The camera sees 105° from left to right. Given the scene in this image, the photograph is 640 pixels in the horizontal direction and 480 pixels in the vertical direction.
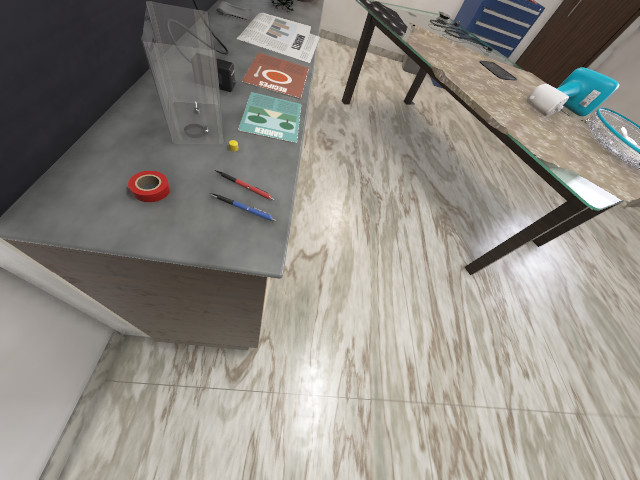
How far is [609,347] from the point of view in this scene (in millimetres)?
1581

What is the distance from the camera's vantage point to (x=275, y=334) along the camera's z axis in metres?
1.163

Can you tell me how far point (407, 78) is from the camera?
3240mm

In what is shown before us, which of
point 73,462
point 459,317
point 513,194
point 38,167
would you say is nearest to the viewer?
point 38,167

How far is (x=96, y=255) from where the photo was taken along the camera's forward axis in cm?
42.1

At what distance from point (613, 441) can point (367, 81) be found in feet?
11.335

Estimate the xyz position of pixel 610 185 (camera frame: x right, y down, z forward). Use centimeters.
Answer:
(132.7, -24.9, 113.0)

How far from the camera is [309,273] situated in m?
1.376

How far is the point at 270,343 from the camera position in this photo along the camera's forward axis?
3.730ft

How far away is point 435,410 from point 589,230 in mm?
2407

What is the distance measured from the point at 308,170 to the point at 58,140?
4.845 ft

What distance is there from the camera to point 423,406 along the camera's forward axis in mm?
1141

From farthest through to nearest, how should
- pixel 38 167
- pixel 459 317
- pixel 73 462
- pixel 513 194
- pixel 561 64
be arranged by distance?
pixel 561 64 → pixel 513 194 → pixel 459 317 → pixel 73 462 → pixel 38 167

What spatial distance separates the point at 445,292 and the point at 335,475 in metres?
1.082

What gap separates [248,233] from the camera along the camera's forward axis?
464 mm

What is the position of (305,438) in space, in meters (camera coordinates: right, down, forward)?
(-0.057, 0.786, 0.979)

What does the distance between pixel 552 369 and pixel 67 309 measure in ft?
7.294

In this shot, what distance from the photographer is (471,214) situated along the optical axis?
199.6 cm

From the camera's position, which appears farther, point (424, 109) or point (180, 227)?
point (424, 109)

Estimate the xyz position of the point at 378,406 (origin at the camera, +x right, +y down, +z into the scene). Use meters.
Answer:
(0.260, 0.740, 1.099)

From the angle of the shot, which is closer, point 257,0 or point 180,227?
point 180,227

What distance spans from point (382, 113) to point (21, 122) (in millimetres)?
2701
